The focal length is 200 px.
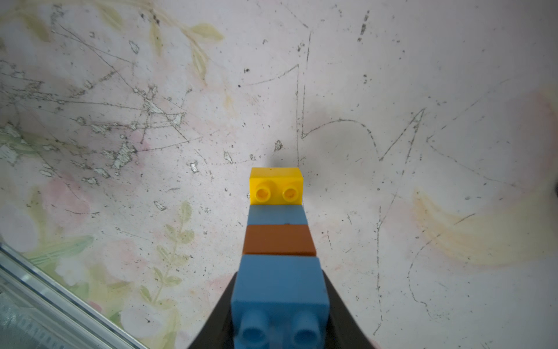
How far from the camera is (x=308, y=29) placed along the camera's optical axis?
155mm

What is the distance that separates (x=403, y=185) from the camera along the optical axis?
0.583ft

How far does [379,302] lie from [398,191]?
12.3cm

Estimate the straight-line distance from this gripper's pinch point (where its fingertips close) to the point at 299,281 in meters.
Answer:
0.031

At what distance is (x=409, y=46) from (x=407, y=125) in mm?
56

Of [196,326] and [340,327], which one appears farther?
[196,326]

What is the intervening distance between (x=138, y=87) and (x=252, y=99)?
0.110 meters

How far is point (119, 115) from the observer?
19.4 centimetres

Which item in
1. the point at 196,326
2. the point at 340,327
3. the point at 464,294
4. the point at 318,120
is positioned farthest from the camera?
the point at 196,326

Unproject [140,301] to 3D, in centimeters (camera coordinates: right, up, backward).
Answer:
(-18.1, -16.1, -26.0)

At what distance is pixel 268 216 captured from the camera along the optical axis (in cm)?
10.5

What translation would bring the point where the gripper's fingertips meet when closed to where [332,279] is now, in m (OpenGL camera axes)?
(0.060, -0.059, -0.119)

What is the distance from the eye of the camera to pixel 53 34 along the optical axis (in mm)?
181

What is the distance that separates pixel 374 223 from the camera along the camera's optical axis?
191mm

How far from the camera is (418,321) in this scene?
21.5cm

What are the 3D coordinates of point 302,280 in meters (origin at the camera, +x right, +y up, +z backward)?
(0.009, -0.036, -0.070)

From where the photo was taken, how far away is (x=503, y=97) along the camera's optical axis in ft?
0.494

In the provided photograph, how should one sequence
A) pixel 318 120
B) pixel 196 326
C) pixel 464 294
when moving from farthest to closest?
pixel 196 326 > pixel 464 294 > pixel 318 120

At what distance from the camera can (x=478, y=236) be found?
0.596 ft

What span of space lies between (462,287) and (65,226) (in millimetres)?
453

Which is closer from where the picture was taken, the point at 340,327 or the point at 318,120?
the point at 340,327

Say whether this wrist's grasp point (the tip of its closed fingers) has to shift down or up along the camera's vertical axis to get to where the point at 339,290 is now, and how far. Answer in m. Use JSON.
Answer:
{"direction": "down", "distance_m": 0.072}

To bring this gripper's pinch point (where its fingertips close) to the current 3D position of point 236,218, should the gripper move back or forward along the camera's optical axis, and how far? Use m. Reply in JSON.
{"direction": "forward", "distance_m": 0.113}

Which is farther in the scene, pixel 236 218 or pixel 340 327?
pixel 236 218

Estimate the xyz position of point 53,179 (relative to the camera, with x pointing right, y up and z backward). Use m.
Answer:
(-0.257, -0.009, -0.225)

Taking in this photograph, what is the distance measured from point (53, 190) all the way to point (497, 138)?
450 mm

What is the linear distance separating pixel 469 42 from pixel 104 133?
1.079 ft
